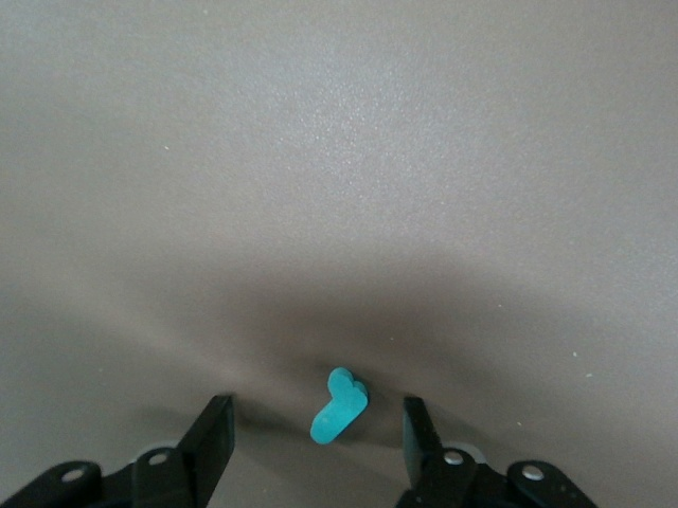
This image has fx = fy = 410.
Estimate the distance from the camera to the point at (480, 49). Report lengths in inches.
About 5.4 inches.
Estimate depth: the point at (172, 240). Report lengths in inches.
About 5.9 inches.
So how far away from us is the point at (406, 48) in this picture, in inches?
About 5.4 inches.
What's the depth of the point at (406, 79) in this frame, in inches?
About 5.5 inches.
